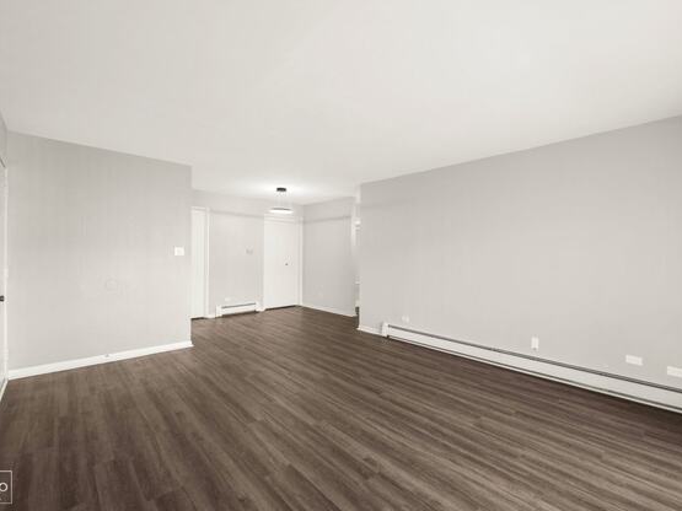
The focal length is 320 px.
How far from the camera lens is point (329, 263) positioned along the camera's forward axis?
7.62 meters

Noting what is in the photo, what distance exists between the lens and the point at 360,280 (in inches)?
230

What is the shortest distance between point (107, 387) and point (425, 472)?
3267mm

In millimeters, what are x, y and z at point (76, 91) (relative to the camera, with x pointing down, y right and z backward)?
(-1333, -2129, -2722)

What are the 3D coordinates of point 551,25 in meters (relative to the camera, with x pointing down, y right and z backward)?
(-1.30, 1.19, -1.72)

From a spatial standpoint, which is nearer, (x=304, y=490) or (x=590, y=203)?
(x=304, y=490)

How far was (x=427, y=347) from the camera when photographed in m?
4.76

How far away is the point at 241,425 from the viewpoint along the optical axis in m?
2.62

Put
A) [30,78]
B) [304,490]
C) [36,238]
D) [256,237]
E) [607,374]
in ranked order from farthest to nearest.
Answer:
[256,237] → [36,238] → [607,374] → [30,78] → [304,490]

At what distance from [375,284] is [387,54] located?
4.01 meters

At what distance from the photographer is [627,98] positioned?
96.8 inches

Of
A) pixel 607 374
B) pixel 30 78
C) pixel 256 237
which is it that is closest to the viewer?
pixel 30 78

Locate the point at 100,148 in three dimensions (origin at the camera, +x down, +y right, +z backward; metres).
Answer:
(-1.34, -2.98, -4.17)

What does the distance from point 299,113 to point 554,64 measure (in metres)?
2.04

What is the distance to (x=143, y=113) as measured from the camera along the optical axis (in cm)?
308

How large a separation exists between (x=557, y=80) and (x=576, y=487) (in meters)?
2.74

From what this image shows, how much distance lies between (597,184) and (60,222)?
19.8 ft

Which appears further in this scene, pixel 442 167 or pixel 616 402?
pixel 442 167

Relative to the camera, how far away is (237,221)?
290 inches

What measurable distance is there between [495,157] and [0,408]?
5.75m

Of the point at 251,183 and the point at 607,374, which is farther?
the point at 251,183

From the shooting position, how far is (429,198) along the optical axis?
15.6 ft

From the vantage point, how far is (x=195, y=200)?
6.71 m
